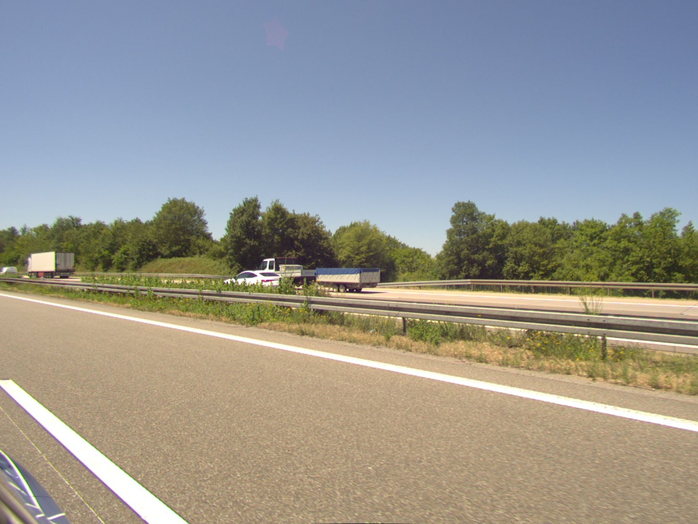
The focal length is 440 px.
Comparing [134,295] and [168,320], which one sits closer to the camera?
[168,320]

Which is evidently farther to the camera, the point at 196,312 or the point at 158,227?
the point at 158,227

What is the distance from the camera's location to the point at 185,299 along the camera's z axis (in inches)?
624

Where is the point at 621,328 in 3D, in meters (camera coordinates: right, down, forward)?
(4.08, 0.97, 6.36)

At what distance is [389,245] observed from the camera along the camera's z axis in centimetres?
7655

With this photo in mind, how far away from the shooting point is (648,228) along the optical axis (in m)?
54.0

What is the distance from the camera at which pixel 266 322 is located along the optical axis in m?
11.5

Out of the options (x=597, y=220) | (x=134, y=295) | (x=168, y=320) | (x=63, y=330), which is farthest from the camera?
(x=597, y=220)

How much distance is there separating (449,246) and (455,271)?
12.1ft

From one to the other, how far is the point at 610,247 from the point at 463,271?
18.9 meters

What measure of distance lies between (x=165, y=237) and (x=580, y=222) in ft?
219

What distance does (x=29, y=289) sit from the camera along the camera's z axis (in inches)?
1187

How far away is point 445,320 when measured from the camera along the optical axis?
839 cm

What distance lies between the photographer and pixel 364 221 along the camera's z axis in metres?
70.8

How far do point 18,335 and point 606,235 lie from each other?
66.5 meters

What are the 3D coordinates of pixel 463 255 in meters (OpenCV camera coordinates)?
(16.09, -0.91, 60.77)

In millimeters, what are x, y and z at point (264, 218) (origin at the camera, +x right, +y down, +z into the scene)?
(-13822, -6923, 72140)

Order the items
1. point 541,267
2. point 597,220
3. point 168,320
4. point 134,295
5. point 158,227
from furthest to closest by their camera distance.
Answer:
point 158,227 → point 597,220 → point 541,267 → point 134,295 → point 168,320

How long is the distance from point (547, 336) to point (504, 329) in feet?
3.25

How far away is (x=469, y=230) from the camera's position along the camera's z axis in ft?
201

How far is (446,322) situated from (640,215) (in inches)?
2279

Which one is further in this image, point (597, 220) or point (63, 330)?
point (597, 220)

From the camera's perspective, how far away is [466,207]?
63800 mm
